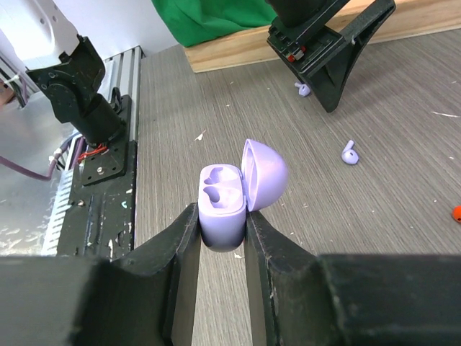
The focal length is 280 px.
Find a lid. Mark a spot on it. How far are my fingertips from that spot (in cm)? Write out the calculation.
Where the fingertips would meet: at (222, 210), depth ≈ 14.9 cm
Lid: at (264, 169), depth ≈ 11.3 cm
Ahead = object depth − fingertip depth = 11.3 − 14.9 = -3.6 cm
Right of the fingertips ≈ 1.7 cm
Down from the fingertips ≈ -2.0 cm
Distance = √(ahead² + right² + down²) = √((-3.6)² + 1.7² + (-2.0)²) = 4.5 cm
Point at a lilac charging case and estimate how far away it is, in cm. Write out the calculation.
Location: (229, 190)
Opposite edges: (202, 229), (270, 148)
Size in the image = √((270 − 202)² + (229 − 148)²) = 106 px
True size ≈ 4.5 cm
Depth = focal length × true size / size in the image = 280 × 4.5 / 106 = 11.9 cm
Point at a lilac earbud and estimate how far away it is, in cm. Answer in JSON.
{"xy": [349, 156], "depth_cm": 29.6}
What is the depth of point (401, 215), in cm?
25.3
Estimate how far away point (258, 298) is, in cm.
7.9
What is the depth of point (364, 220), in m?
0.261
